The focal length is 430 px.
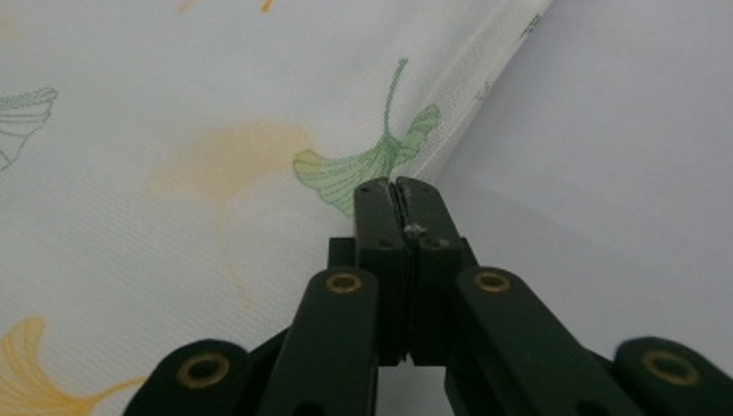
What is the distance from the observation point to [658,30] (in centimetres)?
14.7

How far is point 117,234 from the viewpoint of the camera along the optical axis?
134mm

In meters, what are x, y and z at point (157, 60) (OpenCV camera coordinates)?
(-0.086, -0.061, 0.176)

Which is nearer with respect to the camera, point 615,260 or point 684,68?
point 615,260

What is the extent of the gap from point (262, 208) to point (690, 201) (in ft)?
0.400

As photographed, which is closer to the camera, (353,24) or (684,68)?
(684,68)

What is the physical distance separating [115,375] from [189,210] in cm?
4.8

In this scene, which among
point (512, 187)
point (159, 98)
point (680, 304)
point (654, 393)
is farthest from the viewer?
point (159, 98)

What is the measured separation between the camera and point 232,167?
13.9 centimetres

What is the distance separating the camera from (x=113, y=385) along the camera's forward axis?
103mm

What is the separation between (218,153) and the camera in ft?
0.467

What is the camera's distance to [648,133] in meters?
0.131

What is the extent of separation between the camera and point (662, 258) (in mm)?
115

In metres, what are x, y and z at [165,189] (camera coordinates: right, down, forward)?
(-0.064, -0.006, 0.137)

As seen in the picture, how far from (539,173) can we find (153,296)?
0.117 metres

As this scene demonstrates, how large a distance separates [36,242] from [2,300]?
0.80 inches

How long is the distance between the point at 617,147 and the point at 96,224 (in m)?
0.172

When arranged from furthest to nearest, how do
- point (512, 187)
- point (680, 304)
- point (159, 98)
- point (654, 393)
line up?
1. point (159, 98)
2. point (512, 187)
3. point (680, 304)
4. point (654, 393)

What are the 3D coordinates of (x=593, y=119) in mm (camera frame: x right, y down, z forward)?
(73, -28, 137)

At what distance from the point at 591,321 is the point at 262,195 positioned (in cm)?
9.8

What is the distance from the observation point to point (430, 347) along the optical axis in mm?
80

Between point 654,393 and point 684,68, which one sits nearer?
point 654,393

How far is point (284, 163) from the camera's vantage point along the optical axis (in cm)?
13.8
